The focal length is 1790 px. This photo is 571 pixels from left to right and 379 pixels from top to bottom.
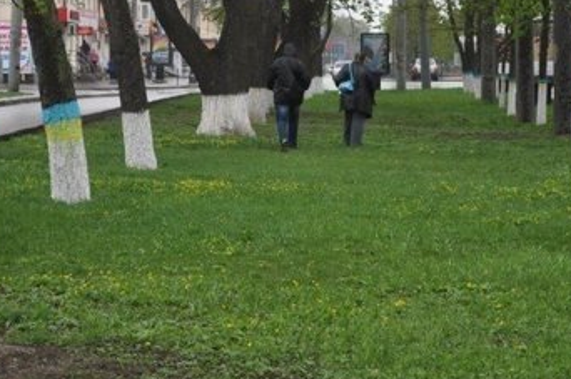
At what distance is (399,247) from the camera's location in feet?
46.6

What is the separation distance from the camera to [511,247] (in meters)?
14.4

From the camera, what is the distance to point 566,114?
114ft

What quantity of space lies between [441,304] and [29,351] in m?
2.92

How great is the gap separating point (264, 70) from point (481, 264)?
2701 cm

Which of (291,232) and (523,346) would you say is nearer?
(523,346)

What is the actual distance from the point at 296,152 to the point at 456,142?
505 centimetres

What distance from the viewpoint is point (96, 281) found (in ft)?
39.9

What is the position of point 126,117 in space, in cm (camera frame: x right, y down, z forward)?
(-216, -97, 2423)

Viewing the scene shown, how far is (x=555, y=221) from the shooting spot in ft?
54.2

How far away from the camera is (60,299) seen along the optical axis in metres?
11.2

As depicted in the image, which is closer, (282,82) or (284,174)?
(284,174)

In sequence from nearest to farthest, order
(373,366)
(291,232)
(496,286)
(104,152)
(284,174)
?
(373,366) < (496,286) < (291,232) < (284,174) < (104,152)

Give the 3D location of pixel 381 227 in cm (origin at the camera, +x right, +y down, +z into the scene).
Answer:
(85, 34, 1592)

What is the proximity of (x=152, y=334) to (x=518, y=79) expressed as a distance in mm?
33739

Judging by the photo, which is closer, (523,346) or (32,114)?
(523,346)

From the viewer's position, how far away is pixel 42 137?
3279 centimetres

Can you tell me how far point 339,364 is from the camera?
29.2 feet

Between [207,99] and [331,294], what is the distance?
73.2ft

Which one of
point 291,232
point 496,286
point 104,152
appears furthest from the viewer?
point 104,152

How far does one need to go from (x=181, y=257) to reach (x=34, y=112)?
33.1 meters

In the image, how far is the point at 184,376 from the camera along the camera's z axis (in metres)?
8.62

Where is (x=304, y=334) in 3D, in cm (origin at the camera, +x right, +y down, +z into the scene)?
(10, 79, 977)
